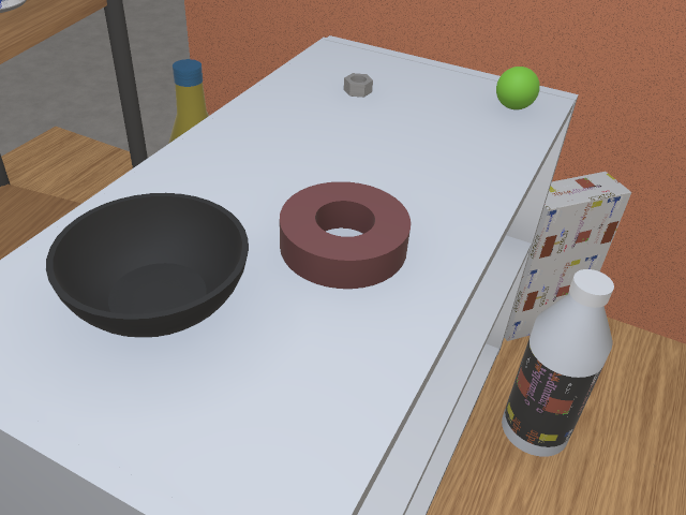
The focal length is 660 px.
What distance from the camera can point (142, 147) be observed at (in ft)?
2.481

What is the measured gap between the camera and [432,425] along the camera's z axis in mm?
446

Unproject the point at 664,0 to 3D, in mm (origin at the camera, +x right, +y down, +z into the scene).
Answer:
(421, -337, 876)

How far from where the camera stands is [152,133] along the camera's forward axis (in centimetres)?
229.7

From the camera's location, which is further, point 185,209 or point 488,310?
point 488,310

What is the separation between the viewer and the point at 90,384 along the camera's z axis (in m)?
0.280

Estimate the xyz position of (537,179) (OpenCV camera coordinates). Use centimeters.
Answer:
(16.6, -6.6, 56.6)

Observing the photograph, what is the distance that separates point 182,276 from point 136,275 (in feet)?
0.076

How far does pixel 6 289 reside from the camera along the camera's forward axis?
12.67 inches

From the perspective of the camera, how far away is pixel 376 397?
0.930 ft

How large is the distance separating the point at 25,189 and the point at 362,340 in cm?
72.5

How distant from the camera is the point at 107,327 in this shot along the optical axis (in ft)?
0.900

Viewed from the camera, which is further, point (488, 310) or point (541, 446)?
point (541, 446)

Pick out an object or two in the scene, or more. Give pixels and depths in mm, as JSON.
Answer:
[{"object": "box", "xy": [567, 243], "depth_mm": 648}, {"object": "nut", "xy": [358, 85], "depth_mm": 495}, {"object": "bottle", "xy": [560, 367], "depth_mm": 536}]

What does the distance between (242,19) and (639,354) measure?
87.2cm

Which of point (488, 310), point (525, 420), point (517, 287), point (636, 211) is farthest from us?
point (636, 211)

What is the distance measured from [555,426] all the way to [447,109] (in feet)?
0.961

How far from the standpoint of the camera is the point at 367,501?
400 mm
